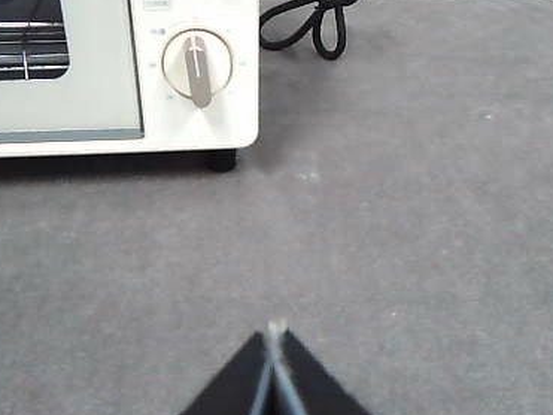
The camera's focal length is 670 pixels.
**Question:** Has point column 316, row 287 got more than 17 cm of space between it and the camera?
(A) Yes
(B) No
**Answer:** A

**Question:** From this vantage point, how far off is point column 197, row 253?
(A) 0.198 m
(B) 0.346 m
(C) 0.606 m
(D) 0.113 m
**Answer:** B

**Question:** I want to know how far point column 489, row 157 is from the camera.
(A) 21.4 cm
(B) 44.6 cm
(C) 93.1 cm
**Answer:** B

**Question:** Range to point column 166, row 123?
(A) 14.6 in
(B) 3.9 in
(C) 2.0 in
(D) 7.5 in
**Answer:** A

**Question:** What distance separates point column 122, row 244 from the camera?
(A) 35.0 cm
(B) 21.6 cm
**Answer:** A

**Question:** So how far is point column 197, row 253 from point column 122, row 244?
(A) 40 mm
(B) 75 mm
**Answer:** A

